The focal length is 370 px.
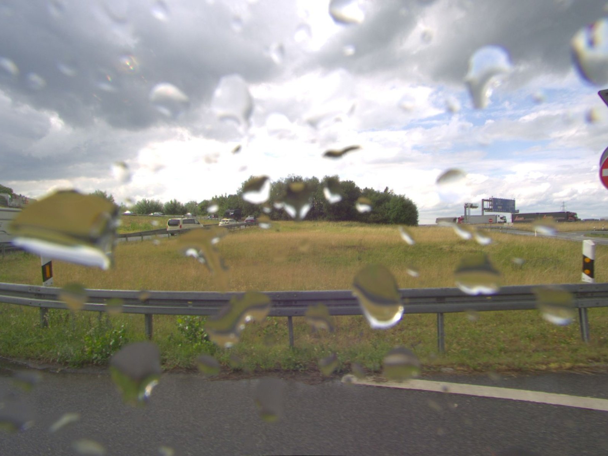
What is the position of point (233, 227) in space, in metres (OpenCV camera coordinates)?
(-9.21, 0.01, 48.77)

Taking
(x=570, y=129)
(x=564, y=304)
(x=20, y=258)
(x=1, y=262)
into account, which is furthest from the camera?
(x=20, y=258)

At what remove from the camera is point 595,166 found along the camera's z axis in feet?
20.5

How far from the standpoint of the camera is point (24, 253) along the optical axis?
66.7 ft

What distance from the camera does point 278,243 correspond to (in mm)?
31039

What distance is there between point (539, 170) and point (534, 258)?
1757 centimetres

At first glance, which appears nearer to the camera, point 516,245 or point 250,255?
point 250,255

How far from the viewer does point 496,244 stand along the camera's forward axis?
97.3 feet

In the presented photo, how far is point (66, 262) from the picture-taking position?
56.4 feet

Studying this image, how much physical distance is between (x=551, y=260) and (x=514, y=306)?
18912mm

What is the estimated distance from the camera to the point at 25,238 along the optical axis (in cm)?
2466

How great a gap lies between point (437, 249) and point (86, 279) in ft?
74.7

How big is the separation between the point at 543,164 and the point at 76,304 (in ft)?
26.4

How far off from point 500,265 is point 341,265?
874cm

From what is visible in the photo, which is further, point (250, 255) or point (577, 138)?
point (250, 255)

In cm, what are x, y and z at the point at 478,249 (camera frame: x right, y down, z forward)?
(1251, 151, 2681)

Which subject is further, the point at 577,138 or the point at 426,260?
the point at 426,260

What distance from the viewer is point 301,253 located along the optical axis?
87.7 feet

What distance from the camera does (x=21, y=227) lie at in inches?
954

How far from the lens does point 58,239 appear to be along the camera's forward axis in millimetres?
23799

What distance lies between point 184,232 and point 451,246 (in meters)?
25.7

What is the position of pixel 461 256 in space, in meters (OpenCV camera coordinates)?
(10.48, 1.86, 24.87)

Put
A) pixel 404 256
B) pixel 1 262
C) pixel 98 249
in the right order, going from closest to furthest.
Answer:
pixel 1 262 < pixel 98 249 < pixel 404 256
